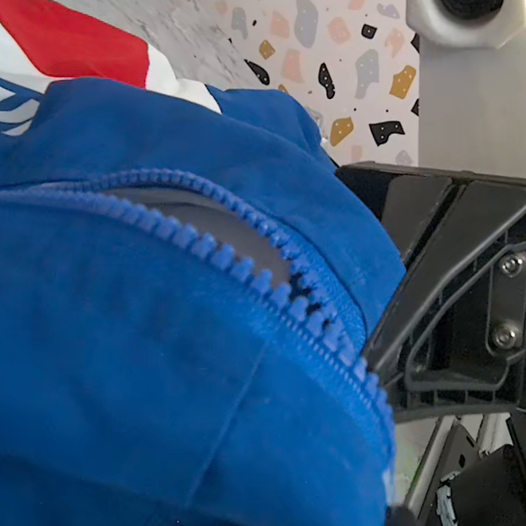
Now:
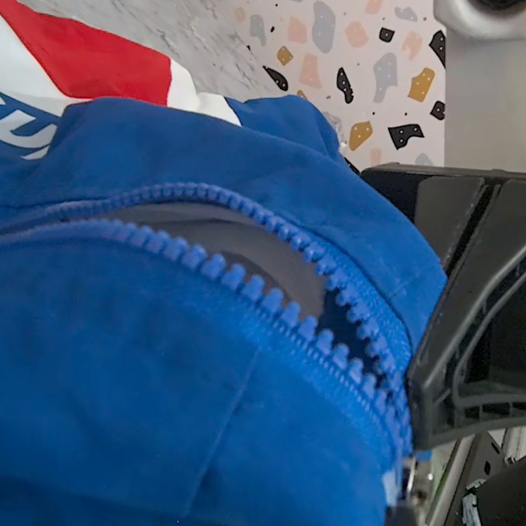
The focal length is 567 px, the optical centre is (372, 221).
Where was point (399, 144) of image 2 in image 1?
[380, 140]
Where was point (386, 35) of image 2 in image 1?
[369, 31]
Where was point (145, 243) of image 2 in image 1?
[125, 223]
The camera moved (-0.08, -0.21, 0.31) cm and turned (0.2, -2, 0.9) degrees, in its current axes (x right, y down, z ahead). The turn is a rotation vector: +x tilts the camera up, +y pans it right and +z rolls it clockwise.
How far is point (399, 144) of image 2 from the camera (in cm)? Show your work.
Same point in image 1: (380, 140)
Lens distortion: small, but non-square pixels can throw off triangulation
Depth by eye ≈ 73.7 cm
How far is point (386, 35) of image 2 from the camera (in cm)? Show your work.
Same point in image 1: (369, 31)
Lens distortion: small, but non-square pixels can throw off triangulation
Depth by eye ≈ 72.6 cm
